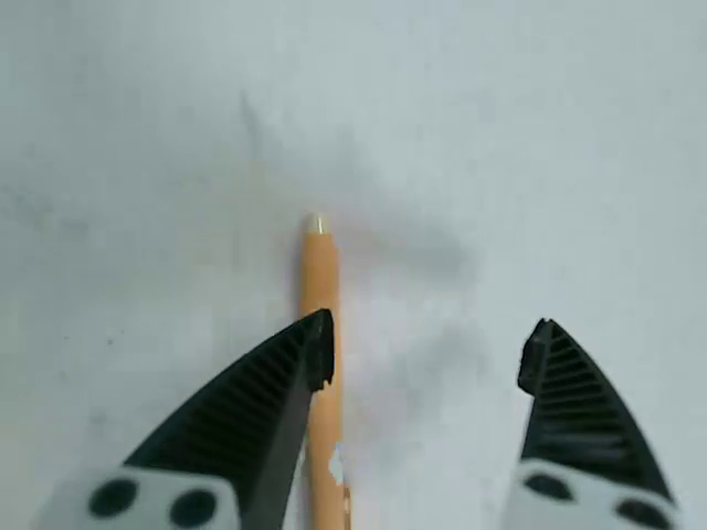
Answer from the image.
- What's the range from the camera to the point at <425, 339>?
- Roughly 0.157 m.
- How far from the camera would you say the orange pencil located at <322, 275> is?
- Roughly 0.149 m.
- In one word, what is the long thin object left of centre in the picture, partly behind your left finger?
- Pen
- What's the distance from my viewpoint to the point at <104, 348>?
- Roughly 0.153 m.
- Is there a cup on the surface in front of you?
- No, there is no cup on the surface.
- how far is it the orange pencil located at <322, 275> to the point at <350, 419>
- Roughly 0.049 m.
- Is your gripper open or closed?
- It is open.
